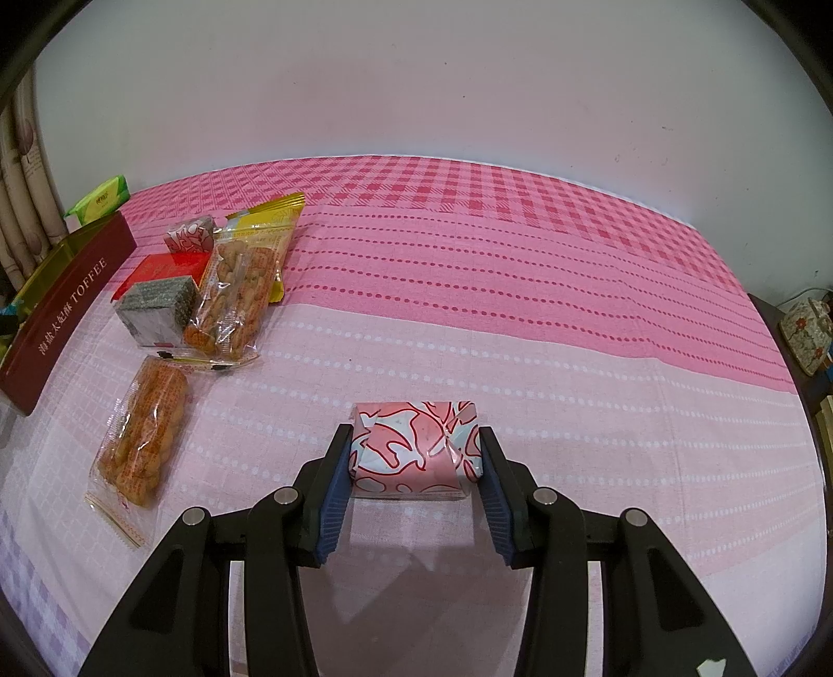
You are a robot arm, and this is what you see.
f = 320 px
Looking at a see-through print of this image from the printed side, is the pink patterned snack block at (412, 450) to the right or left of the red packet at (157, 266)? Right
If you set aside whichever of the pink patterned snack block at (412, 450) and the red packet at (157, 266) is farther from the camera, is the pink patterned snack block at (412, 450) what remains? Yes
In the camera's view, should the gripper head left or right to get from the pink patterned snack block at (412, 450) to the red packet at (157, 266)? Left
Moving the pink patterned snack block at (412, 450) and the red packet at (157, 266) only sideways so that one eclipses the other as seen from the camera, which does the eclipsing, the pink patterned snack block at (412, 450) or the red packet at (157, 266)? The pink patterned snack block
